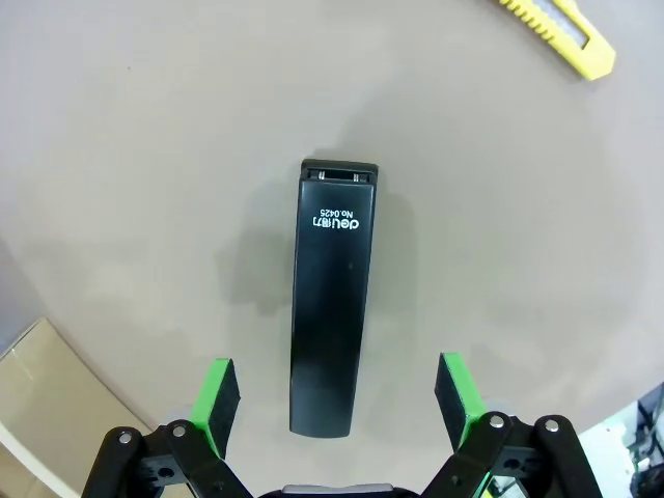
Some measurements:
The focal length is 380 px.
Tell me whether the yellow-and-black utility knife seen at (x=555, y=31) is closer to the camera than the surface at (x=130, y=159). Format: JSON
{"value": true}
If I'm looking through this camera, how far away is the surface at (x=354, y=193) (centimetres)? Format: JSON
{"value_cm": 13.0}
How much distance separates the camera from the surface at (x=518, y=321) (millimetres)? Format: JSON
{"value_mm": 188}
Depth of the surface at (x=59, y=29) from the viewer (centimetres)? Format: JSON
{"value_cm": 12.8}
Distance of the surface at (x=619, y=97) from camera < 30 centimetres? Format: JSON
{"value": true}
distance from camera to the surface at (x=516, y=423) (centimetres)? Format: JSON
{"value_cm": 9.2}
